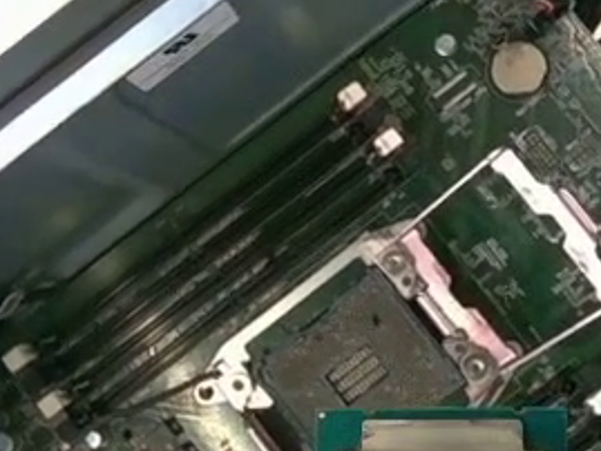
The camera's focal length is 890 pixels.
What's the z-distance of the spot at pixel (x=164, y=128) from the camera? In inches, please. Format: JSON -> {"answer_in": 10}
How much farther away does the spot at pixel (x=25, y=329) sit than the spot at pixel (x=233, y=79)? In inches, please. Format: JSON -> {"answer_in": 3}
How much is the distance from the spot at pixel (x=164, y=128) to the spot at pixel (x=403, y=110)? In inches, please. Format: JSON -> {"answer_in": 4}
